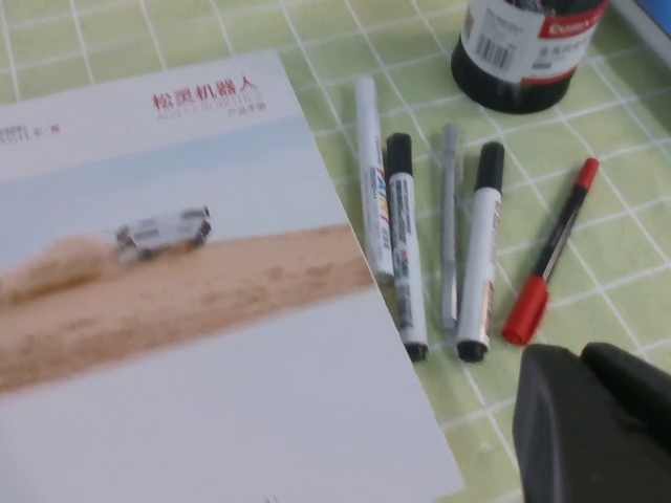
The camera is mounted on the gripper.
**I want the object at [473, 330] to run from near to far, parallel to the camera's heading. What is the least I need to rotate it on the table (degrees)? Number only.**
7

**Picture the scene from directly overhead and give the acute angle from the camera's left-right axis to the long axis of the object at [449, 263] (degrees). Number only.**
85

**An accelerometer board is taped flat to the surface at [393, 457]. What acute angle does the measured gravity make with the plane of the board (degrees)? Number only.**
88

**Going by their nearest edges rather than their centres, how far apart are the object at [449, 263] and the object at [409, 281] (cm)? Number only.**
1.1

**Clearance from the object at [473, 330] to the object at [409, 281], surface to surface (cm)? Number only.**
1.5

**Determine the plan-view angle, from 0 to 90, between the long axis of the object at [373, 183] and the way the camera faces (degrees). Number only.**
6

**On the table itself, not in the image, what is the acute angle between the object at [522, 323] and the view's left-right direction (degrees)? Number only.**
60

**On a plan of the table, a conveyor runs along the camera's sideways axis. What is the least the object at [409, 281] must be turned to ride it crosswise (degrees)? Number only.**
4

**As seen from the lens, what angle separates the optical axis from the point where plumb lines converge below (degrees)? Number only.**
31

